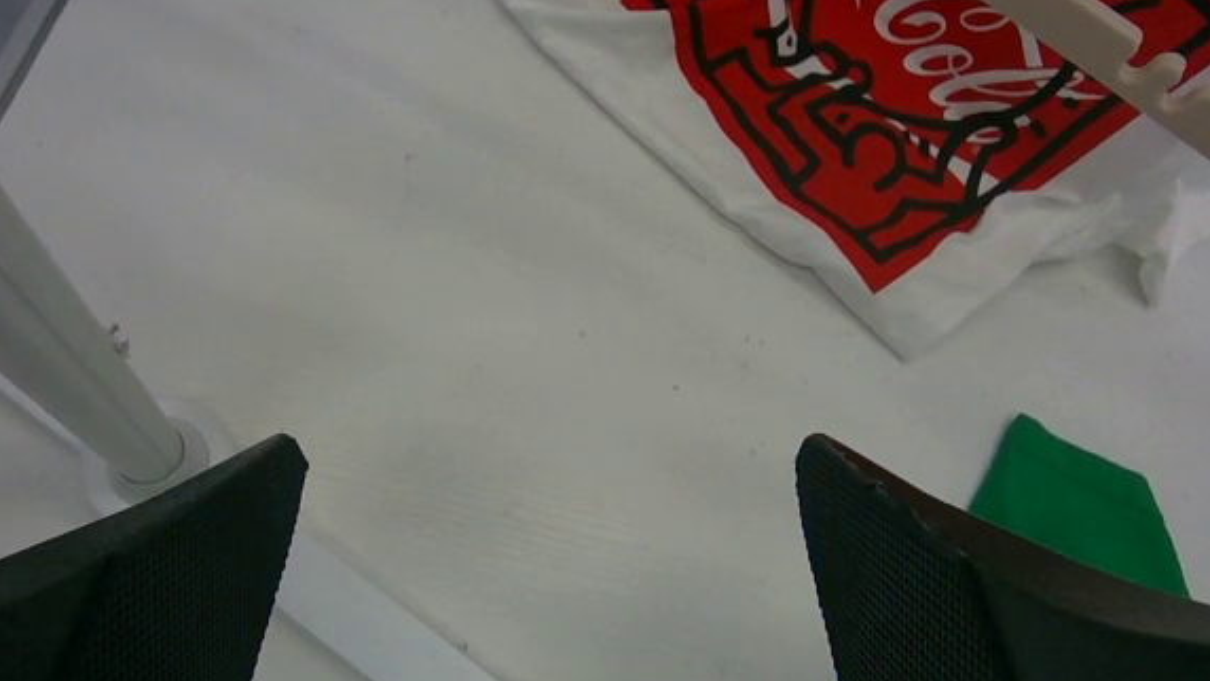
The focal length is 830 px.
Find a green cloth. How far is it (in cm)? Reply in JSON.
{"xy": [1048, 489], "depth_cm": 43.5}
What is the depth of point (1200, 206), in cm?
51.9
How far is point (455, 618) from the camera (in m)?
0.354
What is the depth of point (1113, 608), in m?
0.077
